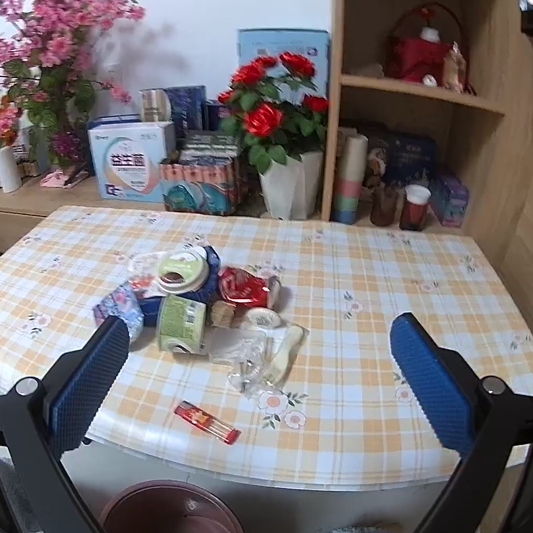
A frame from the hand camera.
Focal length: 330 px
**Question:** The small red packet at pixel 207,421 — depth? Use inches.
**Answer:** around 13.8 in

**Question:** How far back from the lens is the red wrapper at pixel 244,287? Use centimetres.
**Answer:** around 54.1 cm

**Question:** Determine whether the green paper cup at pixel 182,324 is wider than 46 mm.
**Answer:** yep

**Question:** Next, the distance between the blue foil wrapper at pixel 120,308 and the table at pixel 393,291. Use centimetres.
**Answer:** around 48.4 cm

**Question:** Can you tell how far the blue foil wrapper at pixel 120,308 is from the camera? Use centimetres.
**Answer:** around 48.0 cm

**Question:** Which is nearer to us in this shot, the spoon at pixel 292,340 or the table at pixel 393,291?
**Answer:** the spoon

